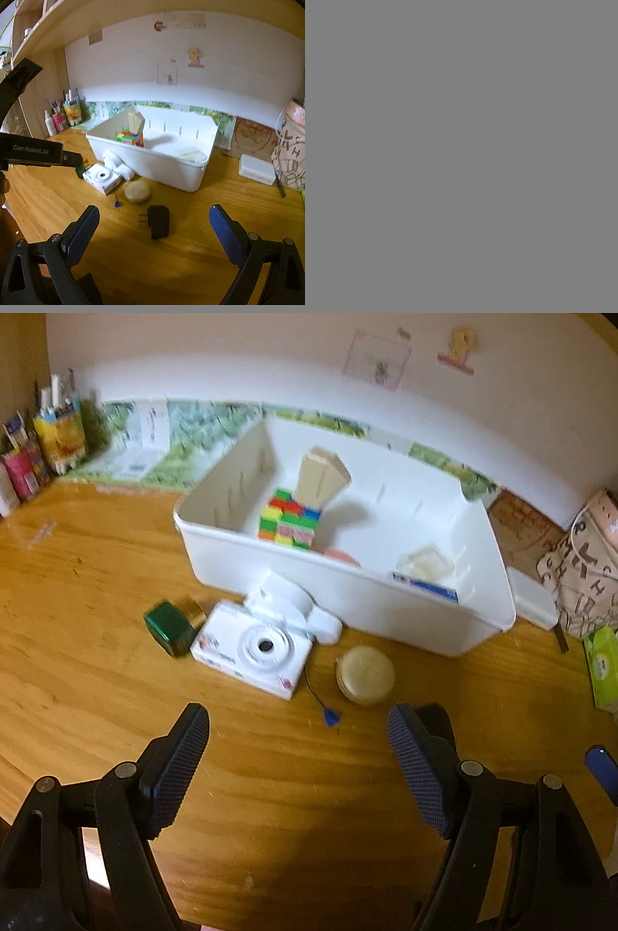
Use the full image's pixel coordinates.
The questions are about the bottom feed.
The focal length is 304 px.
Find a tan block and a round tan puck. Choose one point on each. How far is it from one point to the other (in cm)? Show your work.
Tan block: pixel (322, 476), depth ≈ 25.1 cm
Round tan puck: pixel (365, 674), depth ≈ 25.0 cm
Offset in the image plane ≈ 18.0 cm
Depth offset = 25.1 - 25.0 = 0.1 cm
Straight-line distance = √(offset in the image plane² + depth offset²) = √(18.0² + 0.1²) = 18.0 cm
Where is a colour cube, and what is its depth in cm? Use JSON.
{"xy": [291, 524], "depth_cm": 27.1}
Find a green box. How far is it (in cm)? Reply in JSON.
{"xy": [169, 622], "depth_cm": 22.2}
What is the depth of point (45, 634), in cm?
23.2
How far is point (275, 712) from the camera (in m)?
0.24
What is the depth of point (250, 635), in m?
0.24
